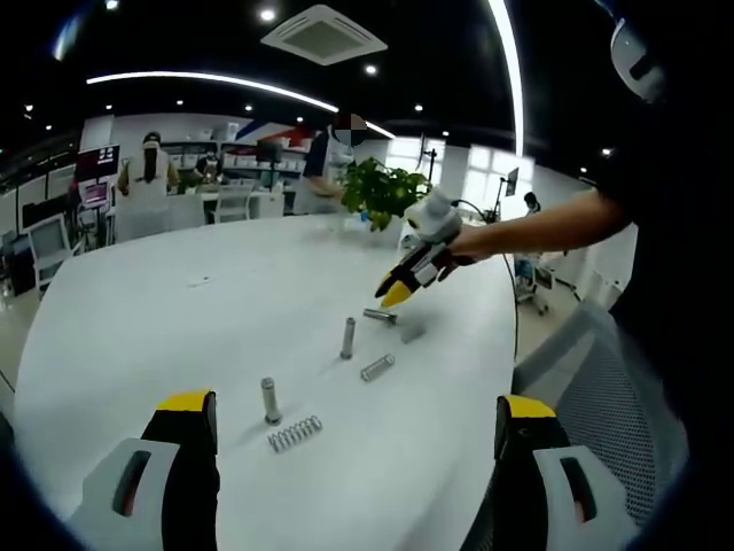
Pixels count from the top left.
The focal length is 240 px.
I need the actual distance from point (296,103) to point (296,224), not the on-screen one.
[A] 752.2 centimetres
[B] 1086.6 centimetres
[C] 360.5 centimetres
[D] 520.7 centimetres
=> [D]
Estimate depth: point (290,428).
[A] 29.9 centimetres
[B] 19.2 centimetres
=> [B]
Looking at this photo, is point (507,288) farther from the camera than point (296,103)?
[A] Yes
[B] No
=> [B]
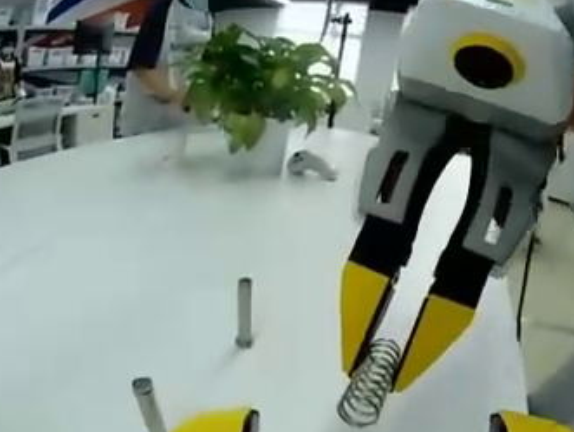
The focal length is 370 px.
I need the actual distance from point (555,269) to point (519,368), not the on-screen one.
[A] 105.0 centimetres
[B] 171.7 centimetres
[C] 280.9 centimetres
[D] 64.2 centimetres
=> [C]
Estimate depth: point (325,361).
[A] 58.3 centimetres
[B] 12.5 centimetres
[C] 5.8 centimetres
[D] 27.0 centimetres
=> [D]
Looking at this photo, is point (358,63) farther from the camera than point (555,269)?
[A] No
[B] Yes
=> [B]
